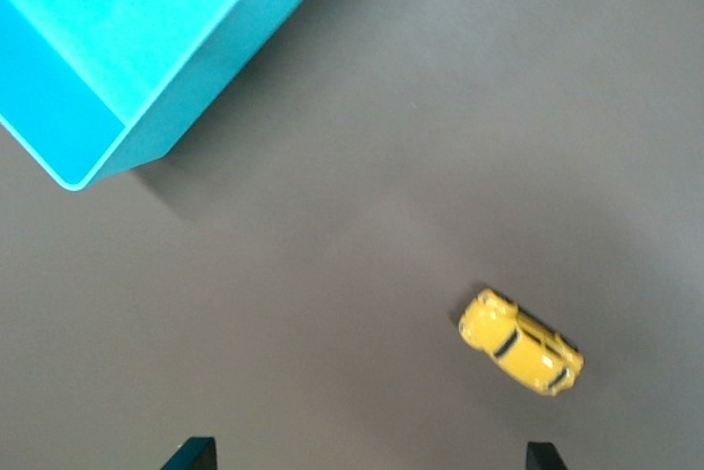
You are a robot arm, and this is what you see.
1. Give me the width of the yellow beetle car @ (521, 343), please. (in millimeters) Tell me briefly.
Measured across, the yellow beetle car @ (521, 343) comes to 49 millimeters.
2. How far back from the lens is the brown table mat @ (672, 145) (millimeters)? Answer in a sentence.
The range from the camera to the brown table mat @ (672, 145) is 380 millimeters.
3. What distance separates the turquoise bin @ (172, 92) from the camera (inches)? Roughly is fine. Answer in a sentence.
Looking through the camera, the turquoise bin @ (172, 92) is about 13 inches away.
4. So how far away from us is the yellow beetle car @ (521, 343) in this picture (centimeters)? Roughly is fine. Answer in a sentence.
The z-distance from the camera to the yellow beetle car @ (521, 343) is 42 centimeters.
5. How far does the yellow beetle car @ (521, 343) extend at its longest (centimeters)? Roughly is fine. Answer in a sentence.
Based on the photo, the length of the yellow beetle car @ (521, 343) is estimated at 11 centimeters.
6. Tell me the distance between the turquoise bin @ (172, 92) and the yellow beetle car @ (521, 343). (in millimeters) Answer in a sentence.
The actual distance between the turquoise bin @ (172, 92) and the yellow beetle car @ (521, 343) is close to 310 millimeters.
